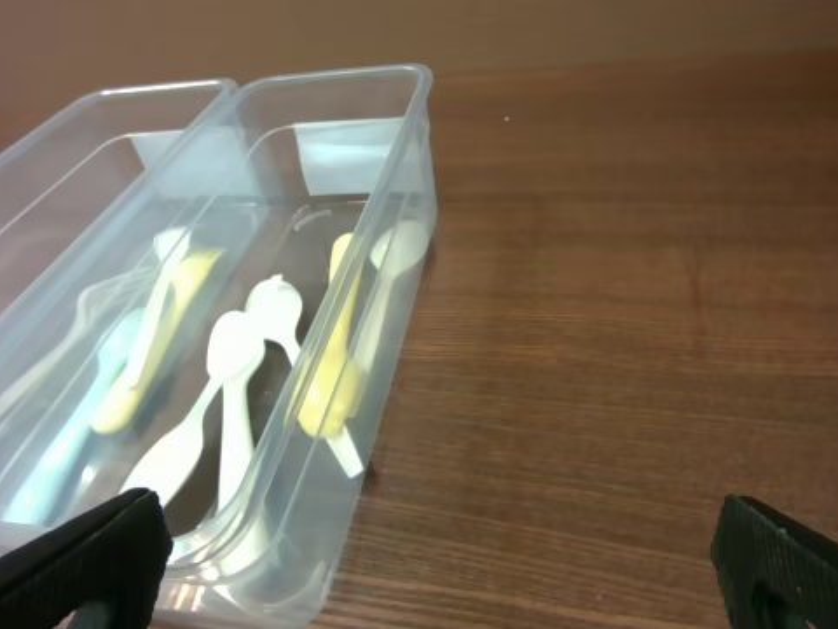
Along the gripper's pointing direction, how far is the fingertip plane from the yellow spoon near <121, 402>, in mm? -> 190 millimetres.
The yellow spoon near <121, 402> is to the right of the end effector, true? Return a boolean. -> False
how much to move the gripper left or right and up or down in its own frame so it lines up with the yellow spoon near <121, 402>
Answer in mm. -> Left: 178 millimetres; down: 104 millimetres.
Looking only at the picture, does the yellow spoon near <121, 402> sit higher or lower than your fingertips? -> Higher.
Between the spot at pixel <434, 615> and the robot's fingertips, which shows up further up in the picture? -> The robot's fingertips.
